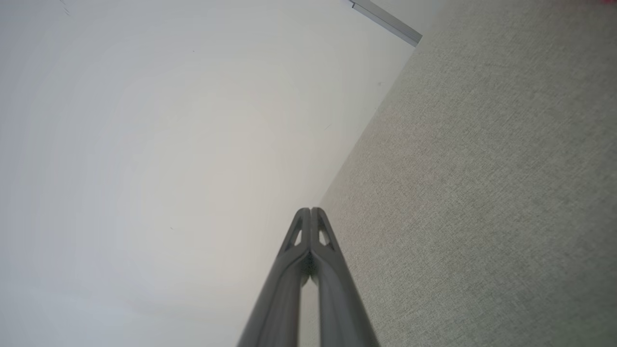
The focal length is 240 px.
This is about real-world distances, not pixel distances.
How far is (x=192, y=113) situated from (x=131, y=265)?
0.448m

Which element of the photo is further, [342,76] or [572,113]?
[342,76]

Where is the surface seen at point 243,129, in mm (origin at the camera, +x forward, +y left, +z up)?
(548, 151, 144)

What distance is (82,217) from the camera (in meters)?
0.573

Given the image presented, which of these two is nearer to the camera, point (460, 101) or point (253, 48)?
point (460, 101)

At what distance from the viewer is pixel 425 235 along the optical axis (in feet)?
0.642

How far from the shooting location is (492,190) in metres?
0.158

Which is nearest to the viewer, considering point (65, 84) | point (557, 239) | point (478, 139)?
point (557, 239)

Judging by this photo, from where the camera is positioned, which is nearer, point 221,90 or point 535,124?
point 535,124

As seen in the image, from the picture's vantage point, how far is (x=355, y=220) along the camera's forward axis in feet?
1.004

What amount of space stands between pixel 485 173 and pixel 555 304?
0.088 meters

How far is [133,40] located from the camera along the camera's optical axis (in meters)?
0.471

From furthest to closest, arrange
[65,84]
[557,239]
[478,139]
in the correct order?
[65,84], [478,139], [557,239]

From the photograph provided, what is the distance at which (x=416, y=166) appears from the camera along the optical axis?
0.231 m

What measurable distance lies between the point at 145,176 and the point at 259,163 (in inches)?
10.64

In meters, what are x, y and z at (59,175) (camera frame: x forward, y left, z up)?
(0.527, 0.574, 0.038)

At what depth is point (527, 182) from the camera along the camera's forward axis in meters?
0.140

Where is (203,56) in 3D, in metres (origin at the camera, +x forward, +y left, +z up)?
(0.501, 0.223, 0.287)

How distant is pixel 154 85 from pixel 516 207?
62.7cm

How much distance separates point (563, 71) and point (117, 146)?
0.709 meters

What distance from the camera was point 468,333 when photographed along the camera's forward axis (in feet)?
0.476

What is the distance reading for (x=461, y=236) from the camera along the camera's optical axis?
0.168 metres
